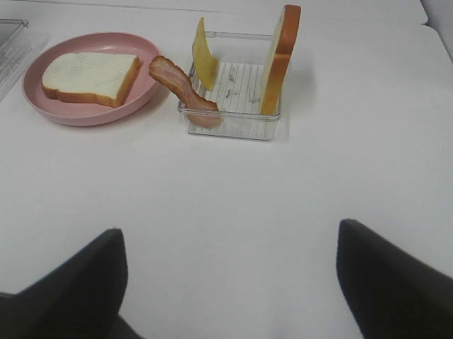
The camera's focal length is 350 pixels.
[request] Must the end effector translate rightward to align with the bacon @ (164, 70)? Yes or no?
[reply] No
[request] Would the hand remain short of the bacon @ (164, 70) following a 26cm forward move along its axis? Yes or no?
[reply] Yes
